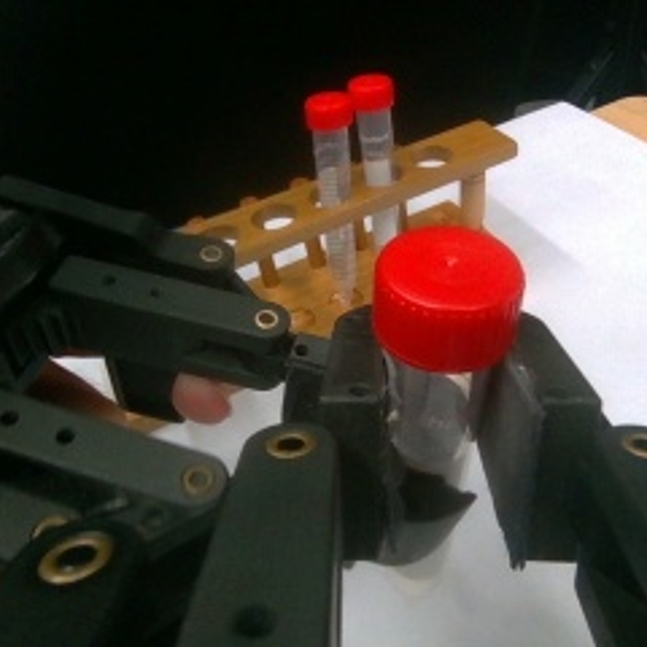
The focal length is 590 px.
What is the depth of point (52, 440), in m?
0.101
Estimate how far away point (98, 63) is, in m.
0.833
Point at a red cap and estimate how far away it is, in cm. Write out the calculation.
Location: (446, 270)
Endpoints: (373, 299), (521, 299)
Apparent span = 521 - 373 = 148 px
Actual span ≈ 1.8 cm
Depth = focal length · actual span / apparent span = 590 · 1.8 / 148 = 7.2 cm
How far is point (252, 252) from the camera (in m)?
0.270
